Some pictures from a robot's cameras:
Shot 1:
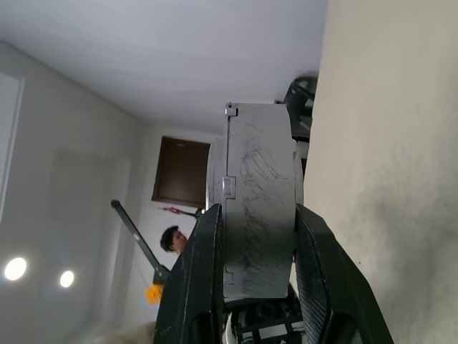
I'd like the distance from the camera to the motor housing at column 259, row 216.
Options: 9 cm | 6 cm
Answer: 9 cm
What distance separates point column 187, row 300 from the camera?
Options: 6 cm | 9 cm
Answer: 6 cm
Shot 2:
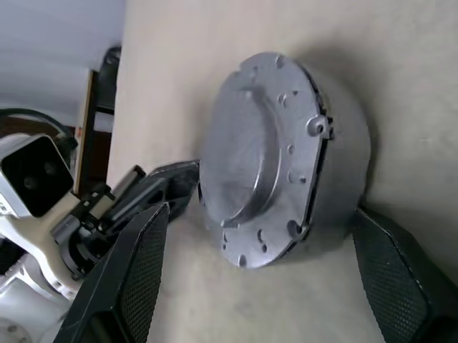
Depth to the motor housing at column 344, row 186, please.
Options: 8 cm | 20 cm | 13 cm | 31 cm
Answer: 8 cm
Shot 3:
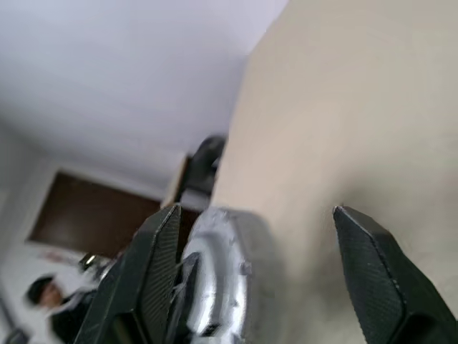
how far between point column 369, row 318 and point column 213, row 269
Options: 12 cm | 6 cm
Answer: 6 cm
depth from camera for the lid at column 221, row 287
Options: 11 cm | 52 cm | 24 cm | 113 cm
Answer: 11 cm
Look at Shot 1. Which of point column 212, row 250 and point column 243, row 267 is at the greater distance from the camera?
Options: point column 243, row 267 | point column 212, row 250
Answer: point column 243, row 267
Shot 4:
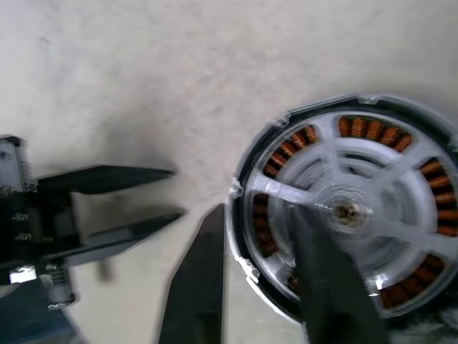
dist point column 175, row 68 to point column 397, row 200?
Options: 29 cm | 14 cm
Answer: 14 cm
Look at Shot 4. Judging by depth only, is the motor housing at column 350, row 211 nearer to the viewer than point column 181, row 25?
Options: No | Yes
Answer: Yes
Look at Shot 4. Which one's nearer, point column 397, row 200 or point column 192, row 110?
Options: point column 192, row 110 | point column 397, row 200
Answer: point column 397, row 200
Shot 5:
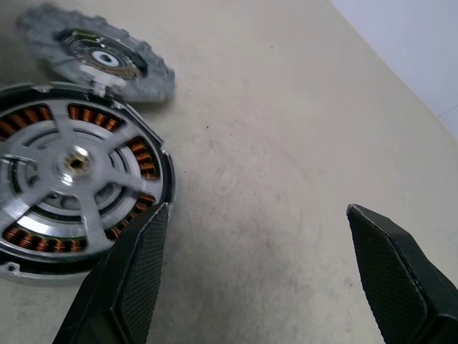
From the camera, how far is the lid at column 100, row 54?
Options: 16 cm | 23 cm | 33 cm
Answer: 16 cm
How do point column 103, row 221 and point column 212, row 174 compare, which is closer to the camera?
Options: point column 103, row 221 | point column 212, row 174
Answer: point column 103, row 221
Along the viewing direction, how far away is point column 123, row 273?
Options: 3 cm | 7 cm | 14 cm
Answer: 7 cm
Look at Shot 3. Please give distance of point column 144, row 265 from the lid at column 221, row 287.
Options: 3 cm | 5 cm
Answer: 5 cm
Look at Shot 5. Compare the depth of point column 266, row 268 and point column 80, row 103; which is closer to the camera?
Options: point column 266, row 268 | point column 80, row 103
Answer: point column 80, row 103
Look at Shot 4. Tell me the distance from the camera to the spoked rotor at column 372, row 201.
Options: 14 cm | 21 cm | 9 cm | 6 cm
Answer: 9 cm
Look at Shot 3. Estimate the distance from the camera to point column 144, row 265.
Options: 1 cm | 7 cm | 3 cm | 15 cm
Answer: 7 cm
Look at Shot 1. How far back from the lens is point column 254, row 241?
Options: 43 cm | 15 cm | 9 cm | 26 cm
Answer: 9 cm
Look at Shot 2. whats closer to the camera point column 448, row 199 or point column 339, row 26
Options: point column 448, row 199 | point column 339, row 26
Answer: point column 448, row 199
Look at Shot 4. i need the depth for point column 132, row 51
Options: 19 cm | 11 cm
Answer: 19 cm
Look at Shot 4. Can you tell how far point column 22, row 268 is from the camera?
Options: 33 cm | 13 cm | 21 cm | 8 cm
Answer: 13 cm
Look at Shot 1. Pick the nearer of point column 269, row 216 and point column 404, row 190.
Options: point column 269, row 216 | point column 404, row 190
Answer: point column 269, row 216
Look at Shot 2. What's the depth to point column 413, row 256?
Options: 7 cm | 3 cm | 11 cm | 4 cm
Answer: 7 cm
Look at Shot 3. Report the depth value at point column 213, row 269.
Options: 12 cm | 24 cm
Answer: 12 cm
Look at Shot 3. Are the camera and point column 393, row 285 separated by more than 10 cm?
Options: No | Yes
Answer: No
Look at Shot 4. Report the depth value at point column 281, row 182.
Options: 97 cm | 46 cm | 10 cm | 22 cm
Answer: 10 cm
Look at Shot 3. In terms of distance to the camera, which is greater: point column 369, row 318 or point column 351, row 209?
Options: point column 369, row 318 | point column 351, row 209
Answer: point column 351, row 209
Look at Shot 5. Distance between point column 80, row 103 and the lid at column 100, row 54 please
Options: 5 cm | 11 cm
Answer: 5 cm
